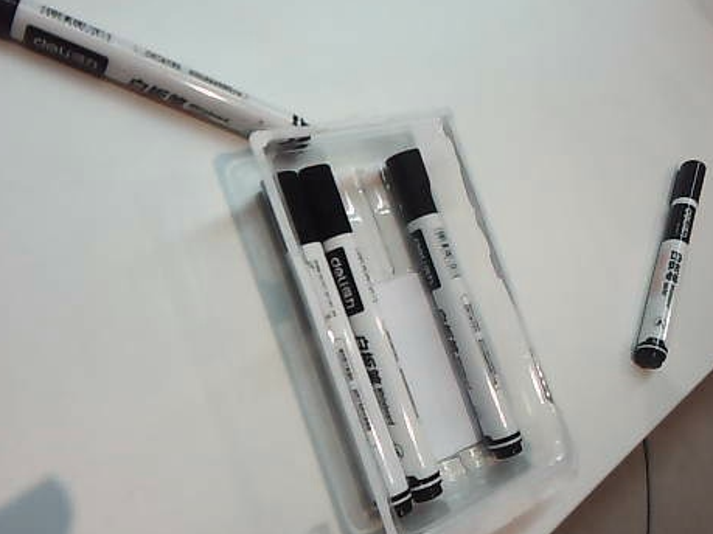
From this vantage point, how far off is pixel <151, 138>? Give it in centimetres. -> 27.7 cm
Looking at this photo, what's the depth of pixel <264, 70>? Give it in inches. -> 12.2 in
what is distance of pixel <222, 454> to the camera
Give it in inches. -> 10.1 in
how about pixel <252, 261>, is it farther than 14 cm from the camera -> Yes
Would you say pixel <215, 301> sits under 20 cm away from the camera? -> No
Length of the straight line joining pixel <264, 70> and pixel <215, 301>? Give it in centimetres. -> 10.7 cm
